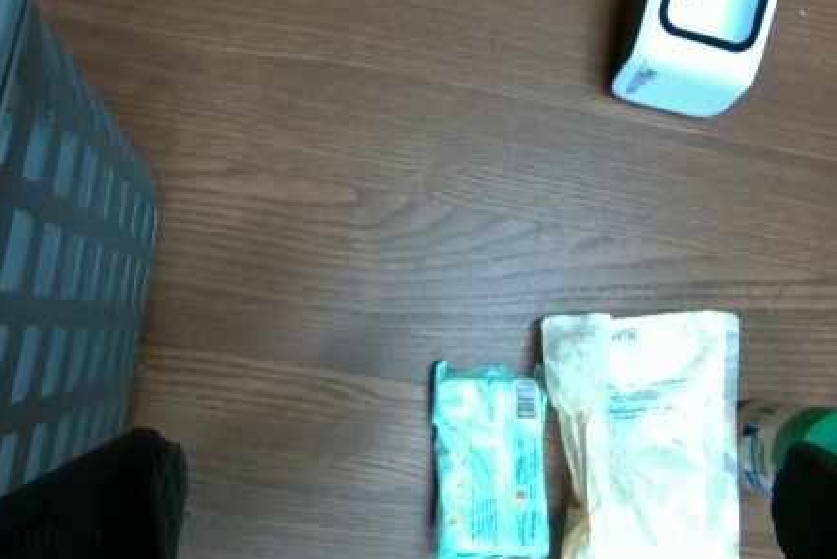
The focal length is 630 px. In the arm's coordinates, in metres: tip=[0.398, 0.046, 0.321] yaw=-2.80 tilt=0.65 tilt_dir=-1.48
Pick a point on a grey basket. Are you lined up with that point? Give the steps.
Grey basket: at (8, 194)
Spot straight below the gripper: (380, 379)
Offset right in the picture: about -0.122 m
Offset up in the picture: about 0.062 m
Picture right, in the arm's axes = (cos(yaw), sin(yaw)) = (cos(-2.80), sin(-2.80)) = (-0.942, -0.335)
Picture up, in the arm's axes = (-sin(yaw), cos(yaw)) = (0.335, -0.942)
Move = offset right * picture right + offset up * picture up = -0.122 * (-0.942, -0.335) + 0.062 * (0.335, -0.942) = (0.136, -0.018) m
Target = tip + move = (0.398, 0.046) + (0.136, -0.018) = (0.534, 0.028) m
Distance to move = sqrt(0.136^2 + (-0.018)^2) = 0.137 m
Lined up (within 0.02 m)? 0.137 >= 0.02, so no
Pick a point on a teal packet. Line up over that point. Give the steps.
Teal packet: at (492, 402)
Spot straight below the gripper: (380, 379)
Offset right in the picture: about 0.072 m
Offset up in the picture: about -0.014 m
Picture right, in the arm's axes = (cos(yaw), sin(yaw)) = (cos(-2.80), sin(-2.80)) = (-0.942, -0.335)
Picture up, in the arm's axes = (-sin(yaw), cos(yaw)) = (0.335, -0.942)
Move = offset right * picture right + offset up * picture up = 0.072 * (-0.942, -0.335) + (-0.014) * (0.335, -0.942) = (-0.073, -0.011) m
Target = tip + move = (0.398, 0.046) + (-0.073, -0.011) = (0.325, 0.035) m
Distance to move = sqrt((-0.073)^2 + (-0.011)^2) = 0.074 m
Lined up before moving (within 0.02 m)? 0.074 >= 0.02, so no
